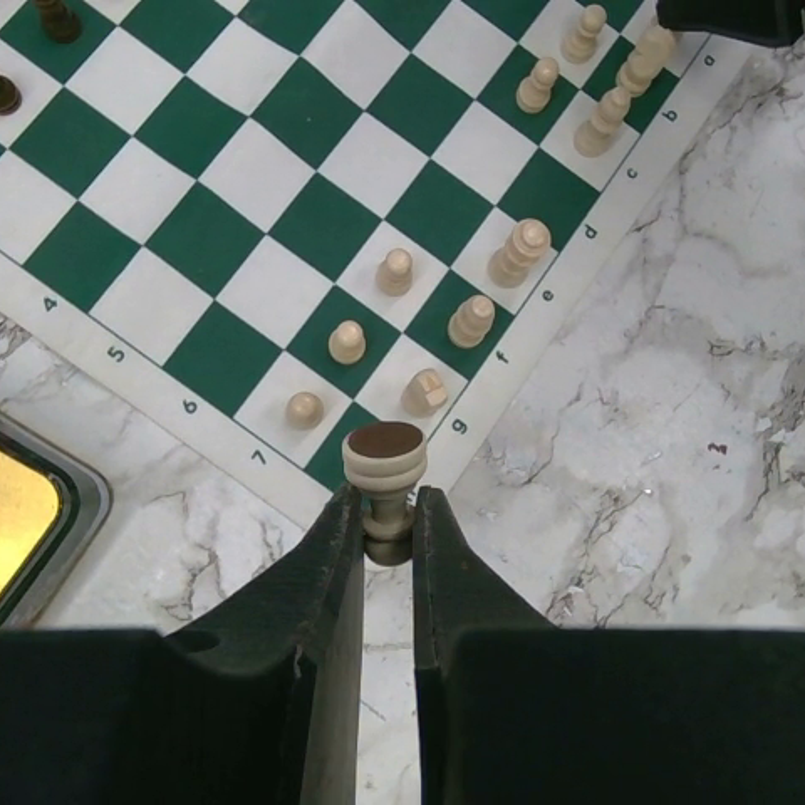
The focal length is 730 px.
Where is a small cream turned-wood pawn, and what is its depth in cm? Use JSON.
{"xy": [537, 88], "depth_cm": 32.7}
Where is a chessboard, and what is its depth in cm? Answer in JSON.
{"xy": [240, 143], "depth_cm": 32.3}
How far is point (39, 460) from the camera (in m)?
0.25
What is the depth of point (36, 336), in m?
0.30
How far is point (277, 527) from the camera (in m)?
0.31
